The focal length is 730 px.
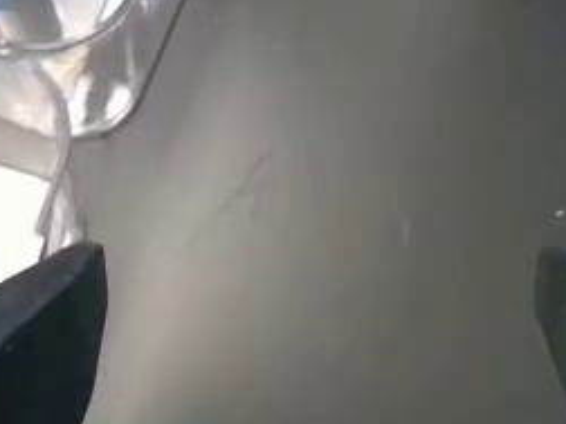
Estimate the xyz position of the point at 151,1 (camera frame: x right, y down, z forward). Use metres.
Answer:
(-0.061, -0.099, 0.332)

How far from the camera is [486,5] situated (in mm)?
351

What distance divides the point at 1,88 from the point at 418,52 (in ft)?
0.627

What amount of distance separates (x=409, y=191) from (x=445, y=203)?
16 mm

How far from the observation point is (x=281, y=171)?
0.318 meters

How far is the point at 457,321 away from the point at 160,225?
0.130m

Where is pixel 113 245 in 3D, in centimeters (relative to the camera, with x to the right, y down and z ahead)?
(-7.0, 1.4, 30.2)

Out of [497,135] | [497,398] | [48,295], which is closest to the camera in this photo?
[48,295]

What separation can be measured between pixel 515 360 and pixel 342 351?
0.072m

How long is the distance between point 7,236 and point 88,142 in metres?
0.052

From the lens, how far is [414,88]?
335mm

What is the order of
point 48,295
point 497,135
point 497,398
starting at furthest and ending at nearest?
point 497,135, point 497,398, point 48,295

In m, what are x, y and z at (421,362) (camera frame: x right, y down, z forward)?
(0.056, 0.060, 0.302)

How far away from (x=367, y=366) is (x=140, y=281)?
0.098 m

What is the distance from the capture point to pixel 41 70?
318 millimetres

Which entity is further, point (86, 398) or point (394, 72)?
point (394, 72)

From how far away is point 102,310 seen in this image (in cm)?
10.7

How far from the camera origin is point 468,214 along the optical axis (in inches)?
12.64

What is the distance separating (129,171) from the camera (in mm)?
311

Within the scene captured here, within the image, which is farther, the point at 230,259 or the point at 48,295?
the point at 230,259

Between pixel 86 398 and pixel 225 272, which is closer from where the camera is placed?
pixel 86 398

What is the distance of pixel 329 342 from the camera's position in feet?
0.986

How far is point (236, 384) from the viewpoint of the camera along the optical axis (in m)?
0.292
